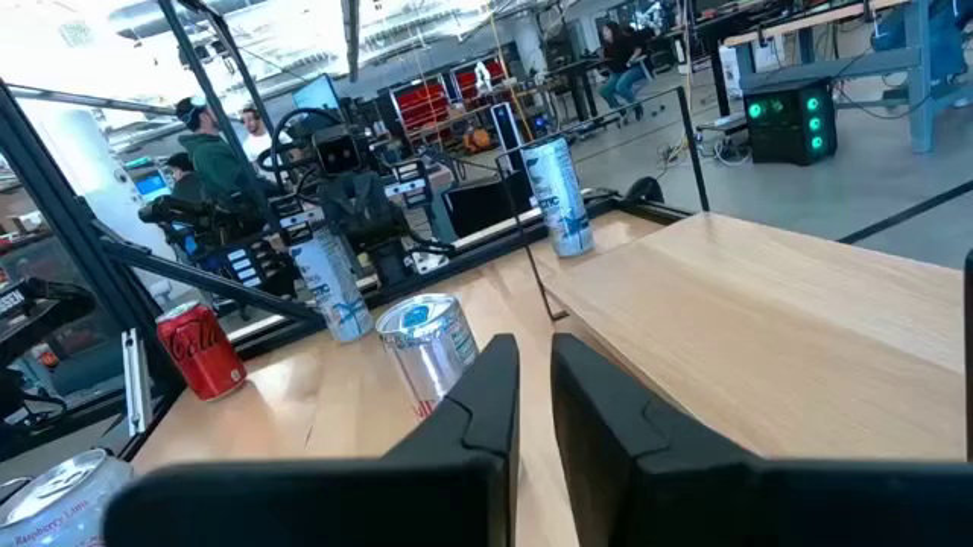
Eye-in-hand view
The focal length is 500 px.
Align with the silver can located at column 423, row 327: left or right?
Left

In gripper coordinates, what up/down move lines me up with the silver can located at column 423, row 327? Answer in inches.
Down 2.8in

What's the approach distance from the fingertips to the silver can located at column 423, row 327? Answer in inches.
Around 6.2in

